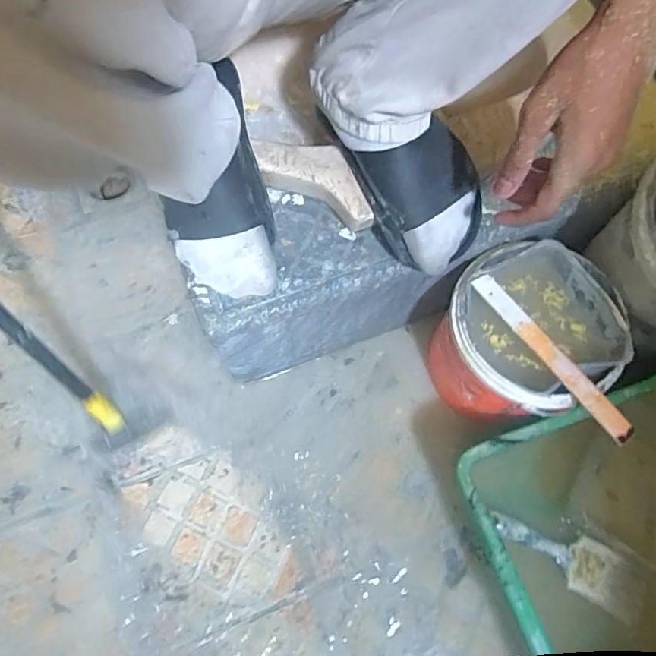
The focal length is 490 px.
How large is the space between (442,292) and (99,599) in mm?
565

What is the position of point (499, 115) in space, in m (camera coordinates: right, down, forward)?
(0.192, -0.238, 0.546)

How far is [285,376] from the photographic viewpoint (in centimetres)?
69.2

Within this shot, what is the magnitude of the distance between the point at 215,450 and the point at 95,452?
15.3cm

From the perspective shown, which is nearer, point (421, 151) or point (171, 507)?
point (421, 151)

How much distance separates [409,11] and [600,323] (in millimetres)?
386

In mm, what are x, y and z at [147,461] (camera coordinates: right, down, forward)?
(-237, 175, 645)

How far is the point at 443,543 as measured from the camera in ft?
2.048

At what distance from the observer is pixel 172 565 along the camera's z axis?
1.984 feet

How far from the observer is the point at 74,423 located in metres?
0.648

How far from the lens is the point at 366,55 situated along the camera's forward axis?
0.394m

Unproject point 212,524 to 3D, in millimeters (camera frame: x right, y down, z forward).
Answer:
(-146, 250, 624)

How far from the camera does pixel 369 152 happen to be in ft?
1.488

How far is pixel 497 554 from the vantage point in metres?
0.505

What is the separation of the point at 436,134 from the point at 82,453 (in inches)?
22.63

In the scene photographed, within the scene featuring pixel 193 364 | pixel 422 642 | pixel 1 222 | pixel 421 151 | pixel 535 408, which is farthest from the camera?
pixel 1 222

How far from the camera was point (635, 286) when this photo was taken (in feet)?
1.677

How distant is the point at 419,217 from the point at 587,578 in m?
0.475

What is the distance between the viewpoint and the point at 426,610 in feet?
1.957

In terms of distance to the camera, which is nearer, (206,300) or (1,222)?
(206,300)

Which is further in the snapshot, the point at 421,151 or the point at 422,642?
the point at 422,642

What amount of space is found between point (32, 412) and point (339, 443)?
1.363ft

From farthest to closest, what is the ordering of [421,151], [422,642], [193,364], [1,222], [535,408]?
[1,222] → [193,364] → [422,642] → [535,408] → [421,151]
